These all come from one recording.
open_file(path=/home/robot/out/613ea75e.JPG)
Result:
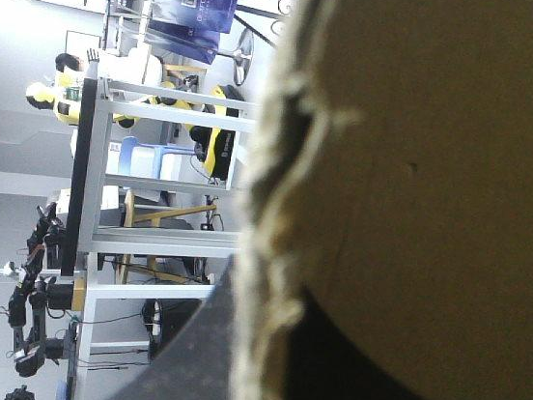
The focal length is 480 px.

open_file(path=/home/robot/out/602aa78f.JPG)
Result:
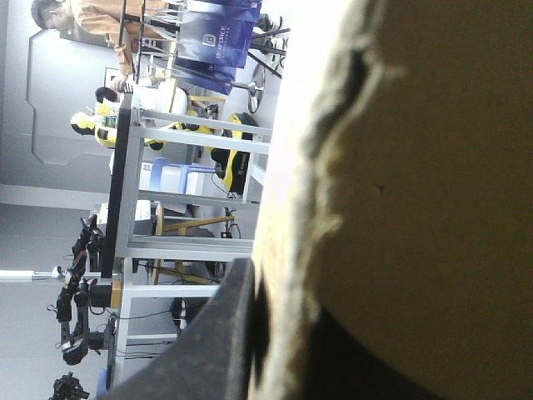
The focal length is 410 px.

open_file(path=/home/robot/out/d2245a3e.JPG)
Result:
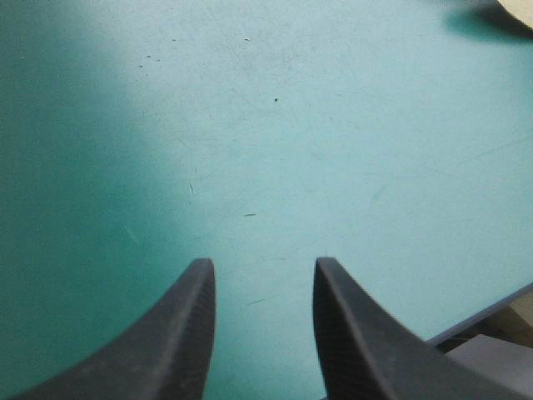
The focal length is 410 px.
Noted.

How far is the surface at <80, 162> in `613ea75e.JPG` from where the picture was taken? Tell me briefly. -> 1.78 m from the camera.
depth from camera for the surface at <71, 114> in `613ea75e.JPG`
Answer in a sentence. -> I'd estimate 3.15 m.
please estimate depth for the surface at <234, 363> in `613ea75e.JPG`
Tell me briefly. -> 0.07 m from the camera.
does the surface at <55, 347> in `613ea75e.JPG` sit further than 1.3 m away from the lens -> yes
